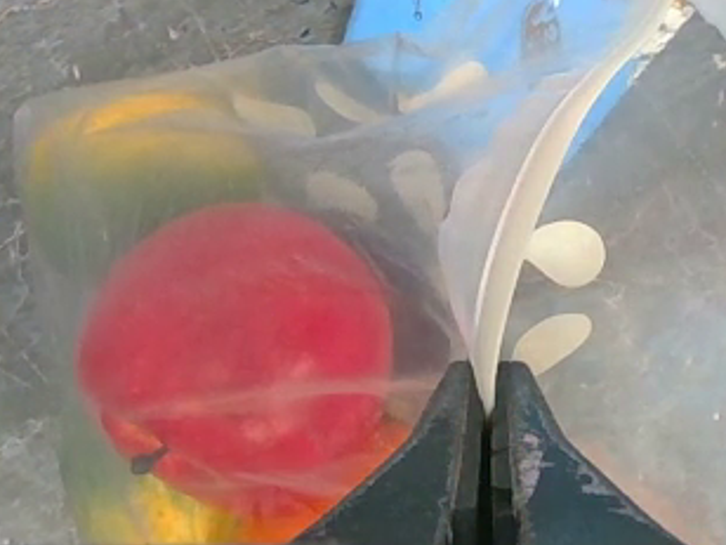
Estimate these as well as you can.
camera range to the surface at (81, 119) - 14.4 in
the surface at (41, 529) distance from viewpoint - 13.7 in
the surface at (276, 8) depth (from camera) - 15.2 in
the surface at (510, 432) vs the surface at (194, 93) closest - The surface at (510, 432)
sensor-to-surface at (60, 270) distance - 14.1 in
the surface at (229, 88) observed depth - 14.8 in
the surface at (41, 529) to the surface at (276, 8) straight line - 8.6 in
